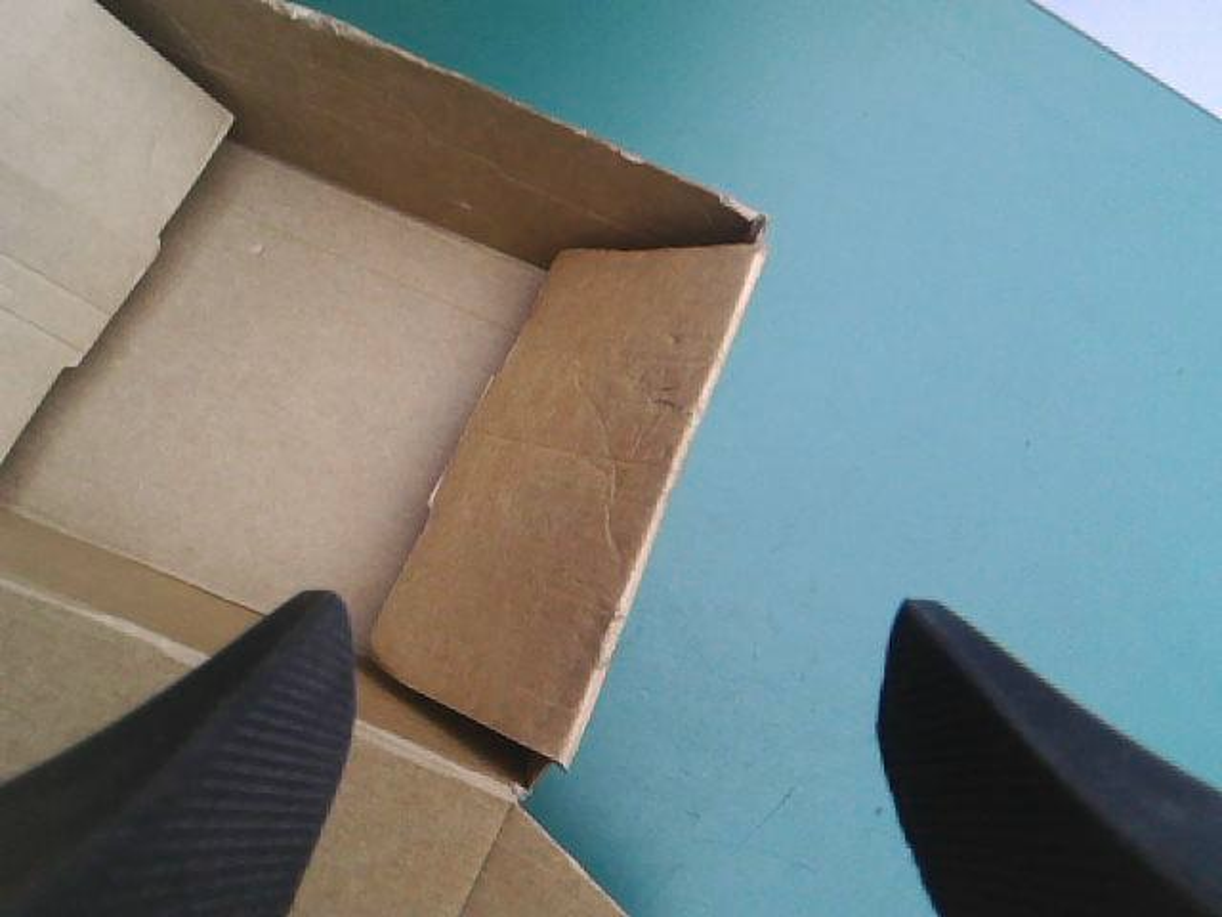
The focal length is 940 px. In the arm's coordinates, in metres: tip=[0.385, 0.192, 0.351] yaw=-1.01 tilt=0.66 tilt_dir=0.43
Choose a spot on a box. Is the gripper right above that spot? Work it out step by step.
Box: pixel (401, 373)
Spot straight below the gripper: (548, 681)
Offset right in the picture ~ -0.062 m
Offset up in the picture ~ 0.124 m
Picture right, in the arm's axes = (cos(yaw), sin(yaw)) = (cos(-1.01), sin(-1.01)) = (0.532, -0.847)
Picture up, in the arm's axes = (-sin(yaw), cos(yaw)) = (0.847, 0.532)
Move = offset right * picture right + offset up * picture up = -0.062 * (0.532, -0.847) + 0.124 * (0.847, 0.532) = (0.072, 0.118) m
Goal = tip + move = (0.385, 0.192) + (0.072, 0.118) = (0.457, 0.310) m
Length of the move = sqrt(0.072**2 + 0.118**2) = 0.138 m
Lined up (within 0.02 m)? 0.138 >= 0.02, so no
